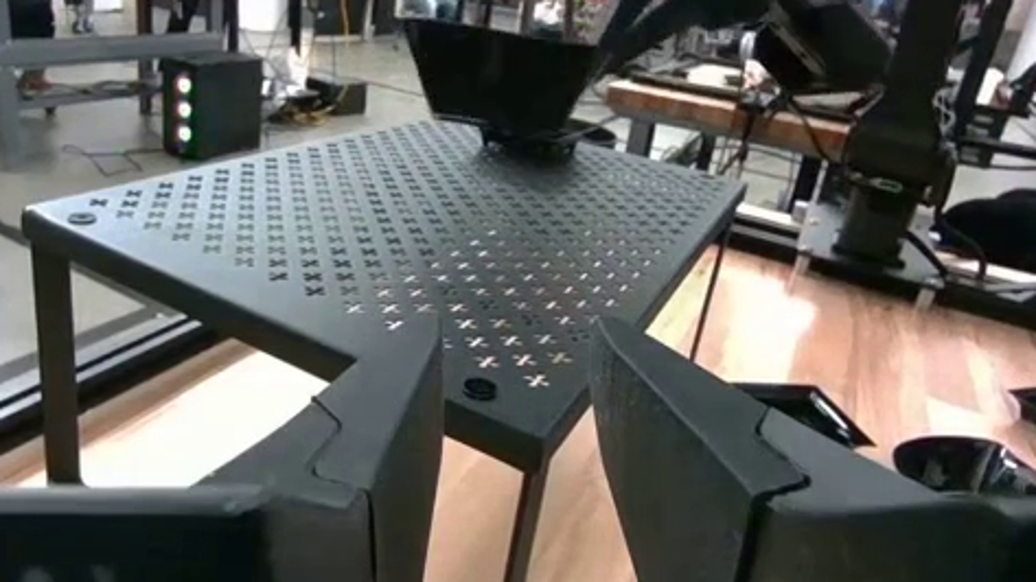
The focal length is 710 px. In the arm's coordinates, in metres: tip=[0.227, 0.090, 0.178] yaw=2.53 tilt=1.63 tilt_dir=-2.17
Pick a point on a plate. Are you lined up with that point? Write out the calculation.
Plate: pixel (507, 75)
Where the gripper would land if lowered straight down: below the picture
Error right in the picture: about 0.007 m
Error up in the picture: about 0.295 m
Picture right, in the arm's axes = (cos(yaw), sin(yaw)) = (cos(2.53), sin(2.53)) = (-0.819, 0.574)
Picture up, in the arm's axes = (-sin(yaw), cos(yaw)) = (-0.574, -0.819)
Move = error right * picture right + error up * picture up = 0.007 * (-0.819, 0.574) + 0.295 * (-0.574, -0.819) = (-0.175, -0.238) m
Target = tip + move = (0.227, 0.090) + (-0.175, -0.238) = (0.052, -0.148) m
Distance to move = sqrt((-0.175)^2 + (-0.238)^2) = 0.295 m
Lined up (within 0.02 m)? 0.295 >= 0.02, so no
